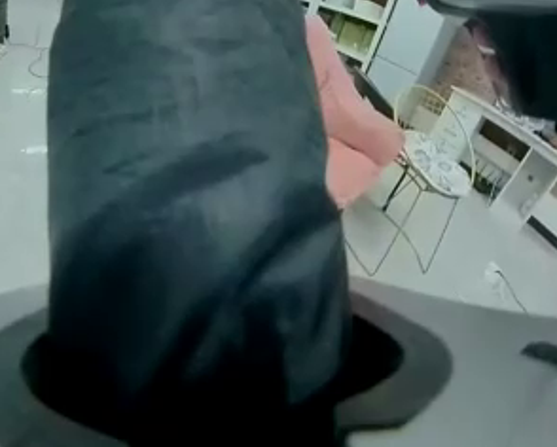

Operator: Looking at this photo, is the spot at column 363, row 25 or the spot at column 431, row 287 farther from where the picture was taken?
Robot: spot at column 363, row 25
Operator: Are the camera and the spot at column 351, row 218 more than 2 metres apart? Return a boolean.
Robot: false
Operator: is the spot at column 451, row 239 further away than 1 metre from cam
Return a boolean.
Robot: true
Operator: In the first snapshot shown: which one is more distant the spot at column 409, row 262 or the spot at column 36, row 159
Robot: spot at column 409, row 262
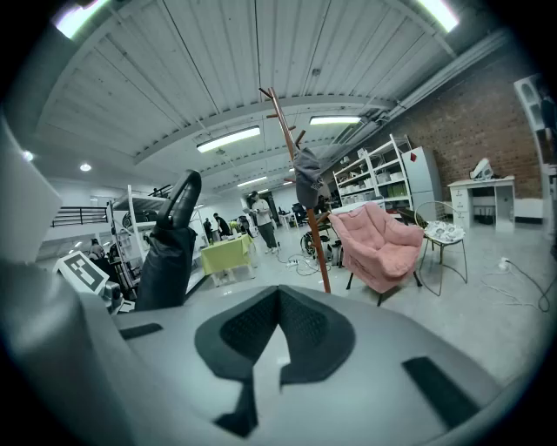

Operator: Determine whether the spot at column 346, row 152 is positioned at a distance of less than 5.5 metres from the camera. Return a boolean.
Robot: true
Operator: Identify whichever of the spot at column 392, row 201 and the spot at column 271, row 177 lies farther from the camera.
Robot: spot at column 271, row 177
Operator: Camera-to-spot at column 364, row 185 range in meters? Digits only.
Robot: 3.18
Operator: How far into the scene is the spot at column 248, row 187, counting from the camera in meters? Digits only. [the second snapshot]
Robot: 4.53
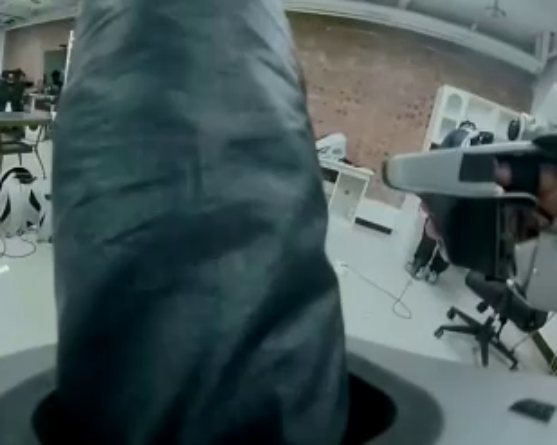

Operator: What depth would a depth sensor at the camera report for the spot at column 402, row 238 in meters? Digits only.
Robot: 3.14
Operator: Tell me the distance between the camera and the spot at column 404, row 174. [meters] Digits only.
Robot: 0.19
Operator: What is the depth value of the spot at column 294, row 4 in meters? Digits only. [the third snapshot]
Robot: 2.64
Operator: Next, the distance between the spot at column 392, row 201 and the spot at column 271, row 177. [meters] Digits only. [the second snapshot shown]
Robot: 3.74
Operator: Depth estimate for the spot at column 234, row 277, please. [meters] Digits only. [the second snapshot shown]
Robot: 2.36
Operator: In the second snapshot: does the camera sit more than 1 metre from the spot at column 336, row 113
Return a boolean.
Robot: true
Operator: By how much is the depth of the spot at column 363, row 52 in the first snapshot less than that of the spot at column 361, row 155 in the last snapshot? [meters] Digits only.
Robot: 0.68
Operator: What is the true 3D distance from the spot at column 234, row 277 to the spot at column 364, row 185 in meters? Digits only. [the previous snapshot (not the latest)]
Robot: 3.92
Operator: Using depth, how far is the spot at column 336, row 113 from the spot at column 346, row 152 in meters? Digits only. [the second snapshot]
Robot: 2.06
